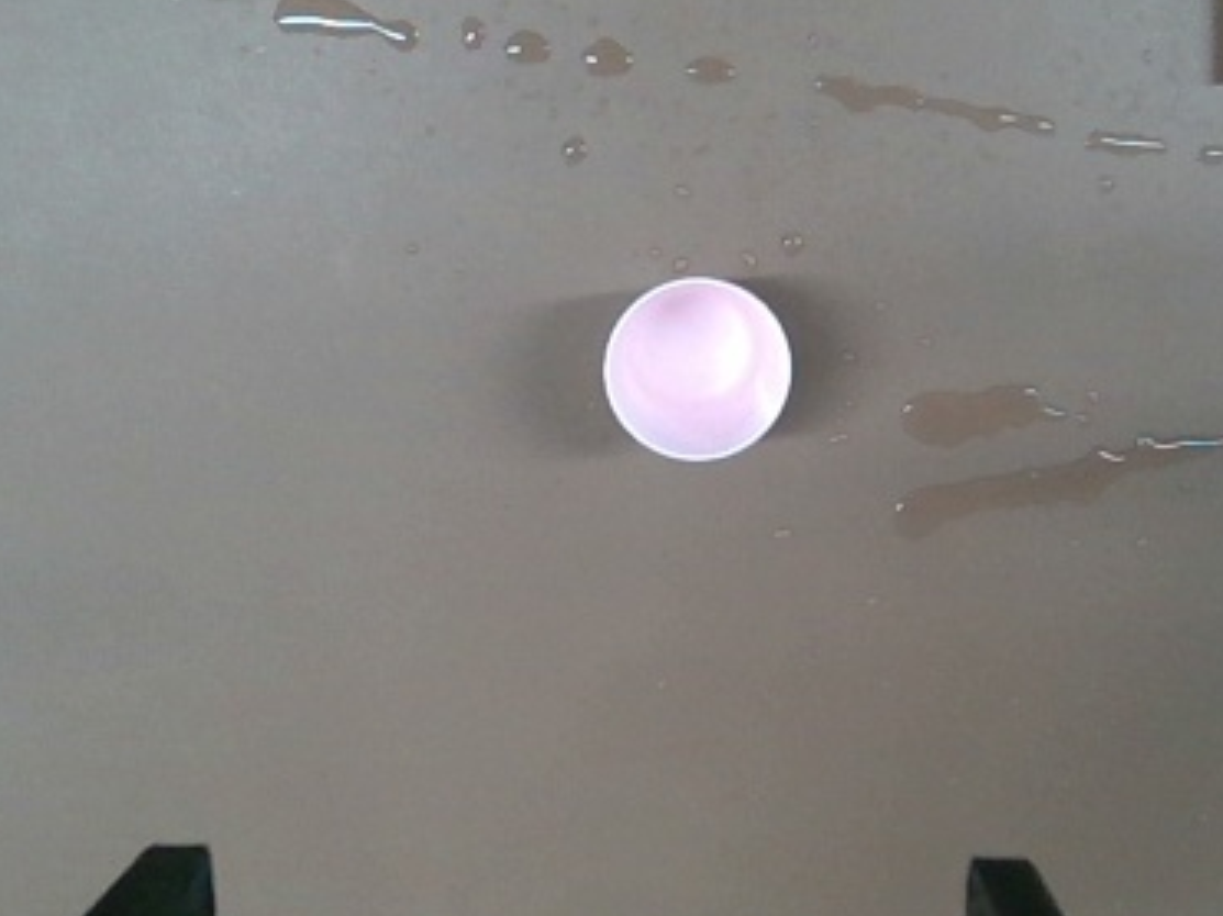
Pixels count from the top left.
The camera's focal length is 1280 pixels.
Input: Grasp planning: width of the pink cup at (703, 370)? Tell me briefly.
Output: About 82 mm.
